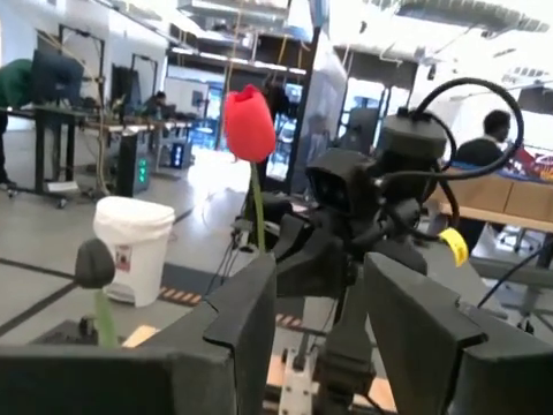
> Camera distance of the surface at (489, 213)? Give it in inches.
78.4
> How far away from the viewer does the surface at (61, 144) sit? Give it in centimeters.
416.7
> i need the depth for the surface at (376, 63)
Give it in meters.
4.769
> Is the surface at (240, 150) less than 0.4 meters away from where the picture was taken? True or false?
true
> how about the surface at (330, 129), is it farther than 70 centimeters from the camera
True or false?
true
